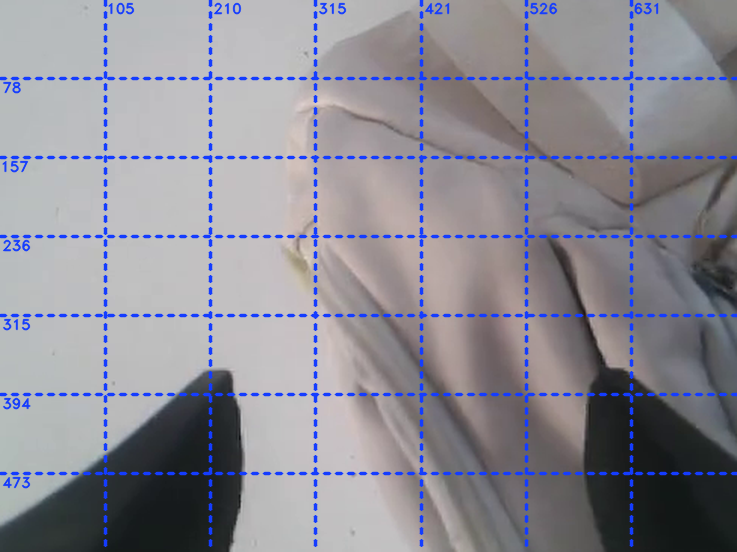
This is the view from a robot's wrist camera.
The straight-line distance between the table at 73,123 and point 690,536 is 15.0 inches.
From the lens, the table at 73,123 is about 15.6 inches away.
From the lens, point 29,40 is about 16.2 inches away.
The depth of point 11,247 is 15.9 inches.
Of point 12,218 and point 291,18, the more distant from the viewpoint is point 12,218.
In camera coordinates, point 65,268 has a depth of 15.4 inches.
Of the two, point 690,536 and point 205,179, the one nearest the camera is point 690,536.
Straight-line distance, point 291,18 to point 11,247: 7.6 inches.
